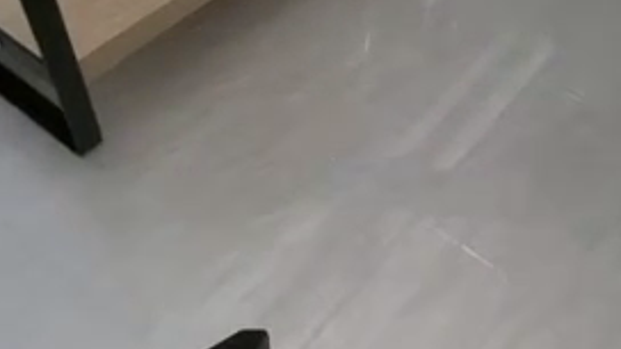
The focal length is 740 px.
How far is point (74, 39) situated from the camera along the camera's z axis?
0.876ft

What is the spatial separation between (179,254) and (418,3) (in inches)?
6.90

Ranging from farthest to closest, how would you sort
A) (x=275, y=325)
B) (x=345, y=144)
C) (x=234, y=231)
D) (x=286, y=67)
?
1. (x=286, y=67)
2. (x=345, y=144)
3. (x=234, y=231)
4. (x=275, y=325)

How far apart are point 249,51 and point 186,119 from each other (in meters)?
0.048

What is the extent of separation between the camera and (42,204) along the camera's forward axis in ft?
0.934

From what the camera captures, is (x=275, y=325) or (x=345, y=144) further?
(x=345, y=144)

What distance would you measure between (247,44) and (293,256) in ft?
0.367

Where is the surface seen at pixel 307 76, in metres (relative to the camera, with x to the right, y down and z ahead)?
(0.000, -0.043, 0.331)

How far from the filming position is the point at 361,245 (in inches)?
11.00

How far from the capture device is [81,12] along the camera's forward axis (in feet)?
0.902

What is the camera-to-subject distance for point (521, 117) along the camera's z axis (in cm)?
32.2

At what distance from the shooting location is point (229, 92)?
32.3 centimetres

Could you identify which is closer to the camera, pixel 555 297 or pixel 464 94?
pixel 555 297

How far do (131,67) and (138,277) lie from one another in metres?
0.103

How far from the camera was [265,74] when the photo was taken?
1.082 feet

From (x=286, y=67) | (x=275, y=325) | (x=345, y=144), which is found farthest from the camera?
(x=286, y=67)

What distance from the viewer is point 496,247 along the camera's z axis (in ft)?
0.921

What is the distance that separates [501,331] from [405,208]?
0.203ft

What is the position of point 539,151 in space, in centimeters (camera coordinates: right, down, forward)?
(9.9, -1.0, 31.1)

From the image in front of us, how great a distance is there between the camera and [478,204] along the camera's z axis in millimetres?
293

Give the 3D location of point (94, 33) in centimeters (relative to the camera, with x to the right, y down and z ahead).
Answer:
(-7.4, -4.8, 26.9)

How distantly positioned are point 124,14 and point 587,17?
225mm

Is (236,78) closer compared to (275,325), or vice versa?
(275,325)
